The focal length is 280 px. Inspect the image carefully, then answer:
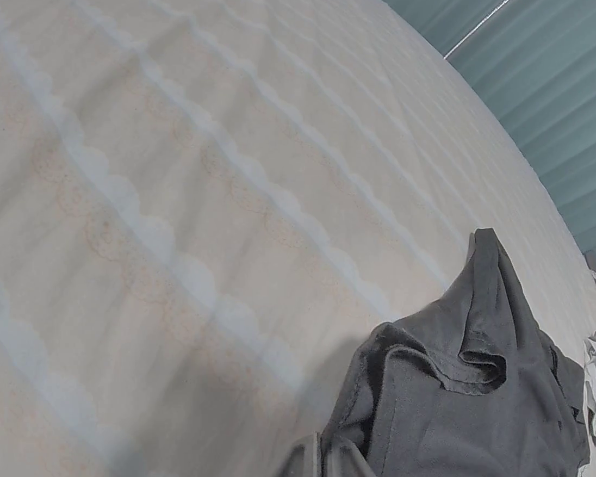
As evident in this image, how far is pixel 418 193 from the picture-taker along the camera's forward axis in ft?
0.876

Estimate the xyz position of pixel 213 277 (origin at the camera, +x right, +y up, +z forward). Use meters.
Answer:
(-0.040, -0.018, 0.131)

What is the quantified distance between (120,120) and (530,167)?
129.4 cm

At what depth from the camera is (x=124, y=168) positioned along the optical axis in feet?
0.447

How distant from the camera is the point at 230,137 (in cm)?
18.2

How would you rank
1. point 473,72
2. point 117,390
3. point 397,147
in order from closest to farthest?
1. point 117,390
2. point 397,147
3. point 473,72

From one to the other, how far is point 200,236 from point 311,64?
0.247m

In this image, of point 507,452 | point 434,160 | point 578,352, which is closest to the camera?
point 507,452

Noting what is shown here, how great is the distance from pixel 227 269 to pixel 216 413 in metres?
0.067

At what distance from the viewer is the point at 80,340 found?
92mm

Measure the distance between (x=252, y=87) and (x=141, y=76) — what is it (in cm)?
8.4

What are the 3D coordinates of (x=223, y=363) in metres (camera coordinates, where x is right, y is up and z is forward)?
(-0.033, -0.053, 0.113)

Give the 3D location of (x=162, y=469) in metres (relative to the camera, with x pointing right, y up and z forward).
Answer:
(-0.055, -0.086, 0.081)

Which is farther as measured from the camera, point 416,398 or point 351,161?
point 351,161

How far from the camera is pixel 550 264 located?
1.549 feet

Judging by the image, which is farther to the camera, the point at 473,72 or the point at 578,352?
the point at 473,72

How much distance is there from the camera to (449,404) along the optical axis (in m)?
0.152

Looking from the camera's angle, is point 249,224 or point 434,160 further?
point 434,160

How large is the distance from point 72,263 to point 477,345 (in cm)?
26.1

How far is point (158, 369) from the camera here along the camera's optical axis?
100 millimetres

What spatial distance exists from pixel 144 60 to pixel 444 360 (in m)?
0.299

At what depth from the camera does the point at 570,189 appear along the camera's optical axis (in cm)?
110.7

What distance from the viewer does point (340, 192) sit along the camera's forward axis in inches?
8.15
